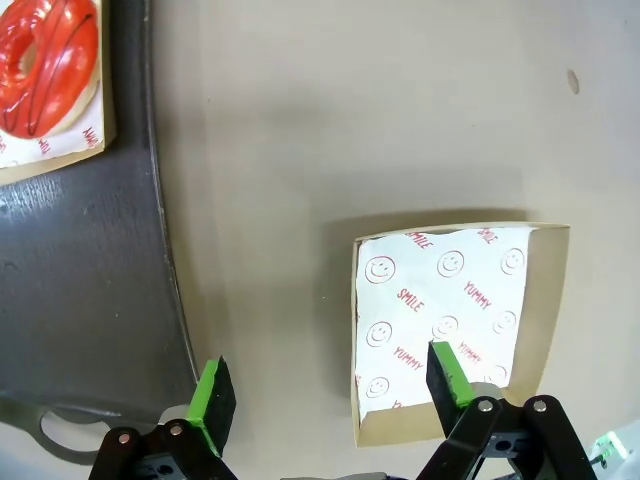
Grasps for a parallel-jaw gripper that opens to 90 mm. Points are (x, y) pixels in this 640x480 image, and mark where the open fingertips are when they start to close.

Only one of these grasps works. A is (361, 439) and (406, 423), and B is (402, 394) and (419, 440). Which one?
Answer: B

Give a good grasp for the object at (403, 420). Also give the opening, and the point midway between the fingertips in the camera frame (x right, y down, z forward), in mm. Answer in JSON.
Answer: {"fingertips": [[328, 369], [375, 354]], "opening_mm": 32, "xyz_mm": [20, 74, 222]}

